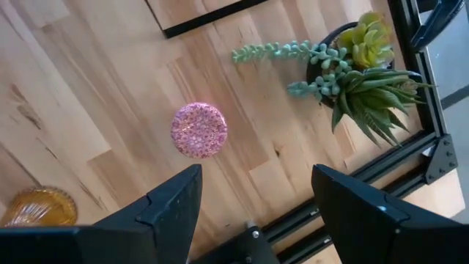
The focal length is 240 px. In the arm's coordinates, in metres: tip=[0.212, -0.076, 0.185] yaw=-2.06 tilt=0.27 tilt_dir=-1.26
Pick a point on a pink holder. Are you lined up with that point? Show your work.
Pink holder: pixel (198, 130)
Where the gripper would land: (222, 124)
Error right in the picture ≈ -0.026 m
Error up in the picture ≈ -0.006 m
Picture right, in the arm's axes = (cos(yaw), sin(yaw)) = (cos(-2.06), sin(-2.06)) = (-0.470, -0.883)
Picture up, in the arm's axes = (-sin(yaw), cos(yaw)) = (0.883, -0.470)
Move = error right · picture right + error up · picture up = -0.026 · (-0.470, -0.883) + (-0.006) · (0.883, -0.470) = (0.007, 0.026) m
New position = tip + move = (0.212, -0.076) + (0.007, 0.026) = (0.219, -0.050) m
Length of the move = √(0.007² + 0.026²) = 0.027 m
Lined up (within 0.02 m)? 0.027 ≥ 0.02, so no
